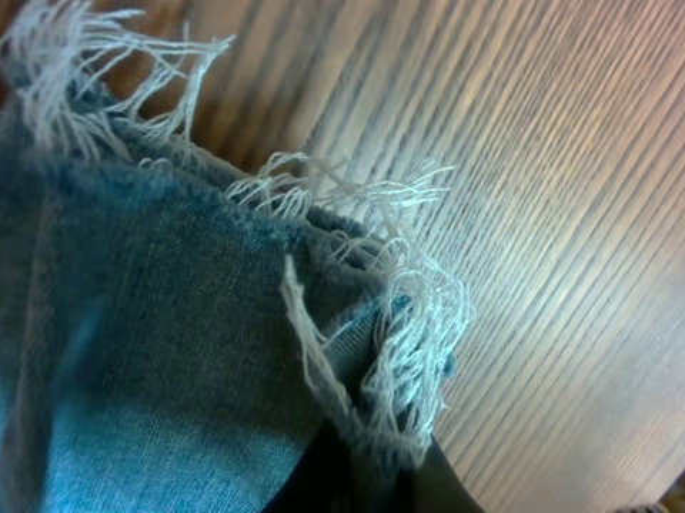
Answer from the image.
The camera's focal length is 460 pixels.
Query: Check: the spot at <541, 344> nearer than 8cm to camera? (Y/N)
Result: N.
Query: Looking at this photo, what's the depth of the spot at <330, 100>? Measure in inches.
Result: Maybe 3.9in.
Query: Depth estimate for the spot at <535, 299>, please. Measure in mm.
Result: Approximately 160mm.
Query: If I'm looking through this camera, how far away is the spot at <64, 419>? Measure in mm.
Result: That's 93mm.
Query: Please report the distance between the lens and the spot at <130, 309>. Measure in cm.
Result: Close to 8.9cm.
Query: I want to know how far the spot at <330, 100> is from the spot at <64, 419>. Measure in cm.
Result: roughly 8.3cm
